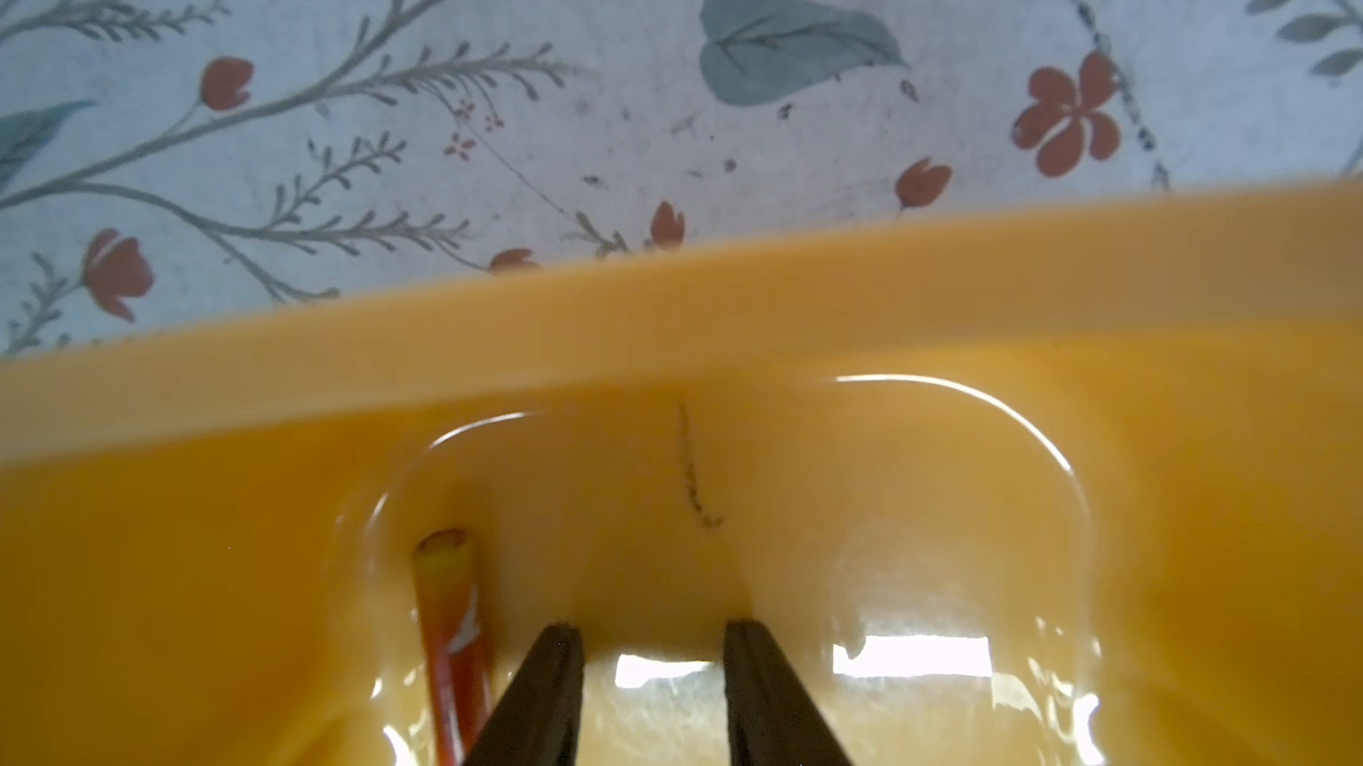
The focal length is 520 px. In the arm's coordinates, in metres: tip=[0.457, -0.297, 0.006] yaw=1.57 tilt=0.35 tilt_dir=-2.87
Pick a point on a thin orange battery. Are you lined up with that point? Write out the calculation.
Thin orange battery: pixel (445, 579)
Spot straight below the gripper: (668, 647)
Error right in the image: about -0.039 m
Error up in the image: about 0.013 m
Image right, in the arm's axes = (cos(yaw), sin(yaw)) = (cos(1.57), sin(1.57)) = (0.001, 1.000)
Image up, in the arm's axes = (-sin(yaw), cos(yaw)) = (-1.000, 0.001)
Move = error right * image right + error up * image up = -0.039 * (0.001, 1.000) + 0.013 * (-1.000, 0.001) = (-0.013, -0.039) m
Target = tip + move = (0.457, -0.297) + (-0.013, -0.039) = (0.444, -0.336) m
Length of the move = sqrt((-0.013)^2 + (-0.039)^2) = 0.041 m
Lined up (within 0.02 m)? 0.041 >= 0.02, so no
